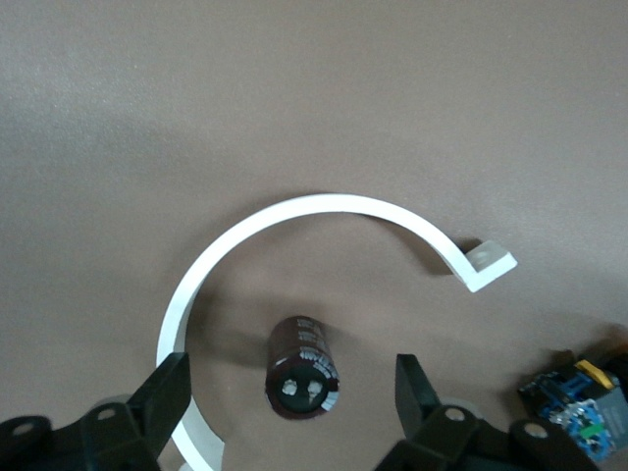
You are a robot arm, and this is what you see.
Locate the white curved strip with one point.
291,209
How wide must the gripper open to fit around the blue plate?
No blue plate in view.
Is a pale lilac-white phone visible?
No.
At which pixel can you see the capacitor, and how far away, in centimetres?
302,366, 14.9 centimetres
